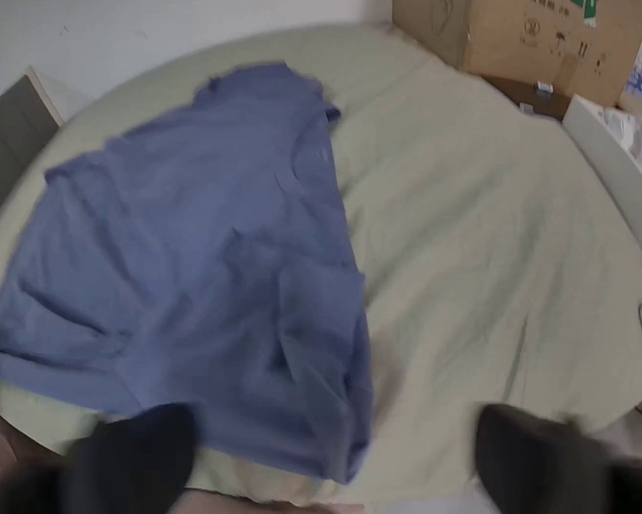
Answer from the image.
How far from the camera would you say the point at (299, 476) is? Measure in meters. -> 0.143 m
What's the distance to the point at (349, 187) from the camera position? Measure in meters. -> 0.264 m
The point at (349, 187) to the point at (295, 139), how far? Measure in meters. -> 0.100 m
Please identify which of the point at (516, 331) and the point at (414, 88) is nearest the camera. -> The point at (516, 331)
Can you estimate how far the point at (265, 504) is from the point at (464, 421)? Measure in meters. -> 0.147 m
